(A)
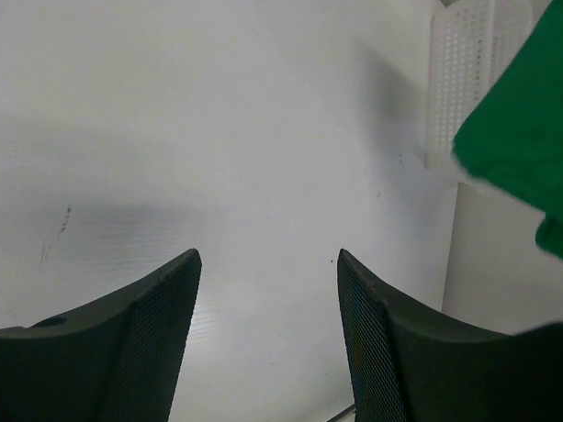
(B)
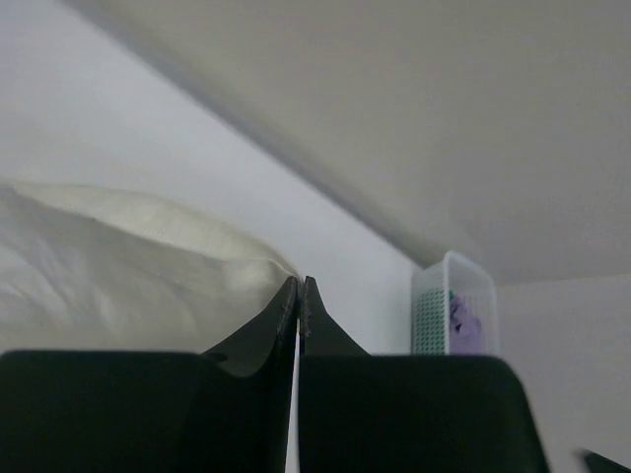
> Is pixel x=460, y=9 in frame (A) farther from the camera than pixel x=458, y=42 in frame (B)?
yes
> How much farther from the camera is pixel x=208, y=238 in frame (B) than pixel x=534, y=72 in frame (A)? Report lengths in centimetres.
23.2
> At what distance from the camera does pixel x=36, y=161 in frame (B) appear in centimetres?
41.7
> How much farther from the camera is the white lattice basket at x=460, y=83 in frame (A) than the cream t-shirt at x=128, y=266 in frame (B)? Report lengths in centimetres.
12.9
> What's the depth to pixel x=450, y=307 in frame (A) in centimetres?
83.5
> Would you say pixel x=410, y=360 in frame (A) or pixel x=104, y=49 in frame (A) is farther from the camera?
pixel x=104, y=49 in frame (A)
